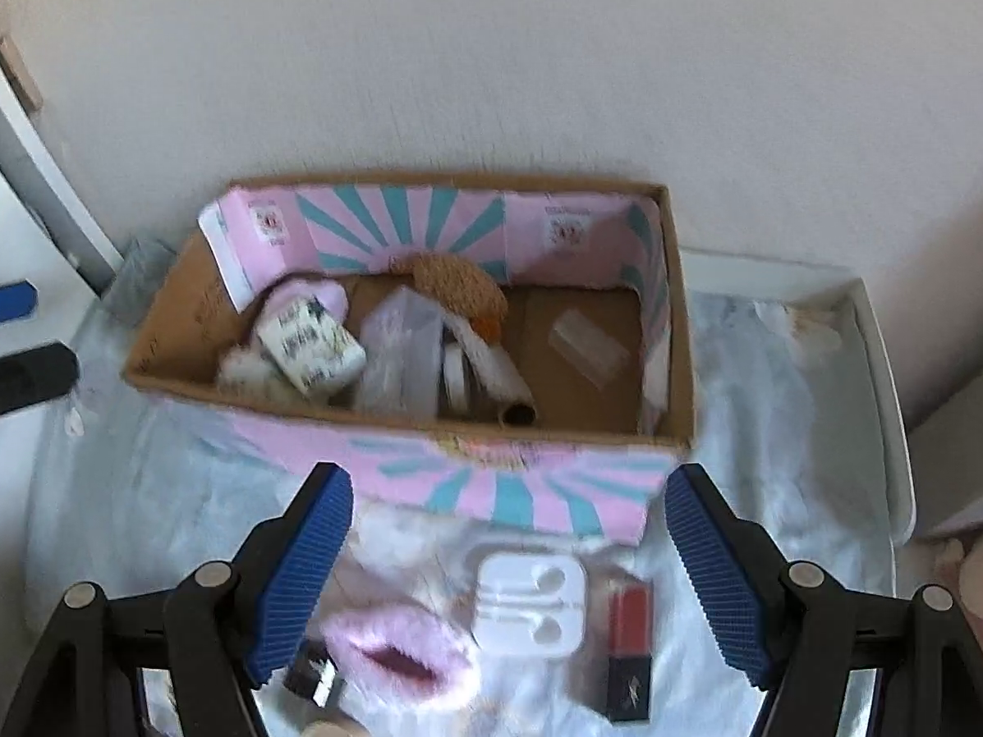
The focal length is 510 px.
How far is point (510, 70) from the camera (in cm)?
24.1
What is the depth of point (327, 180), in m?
0.304
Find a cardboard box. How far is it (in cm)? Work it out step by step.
Pixel: (594, 248)
Edges: (396, 500), (439, 174)
Size in pixels = √((439 − 396)² + (500 − 174)²) = 329 px
Physical size ≈ 19.4 cm
Distance = focal length × physical size ÷ size in pixels = 510 × 19.4 ÷ 329 = 30.1 cm
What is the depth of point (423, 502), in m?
0.277
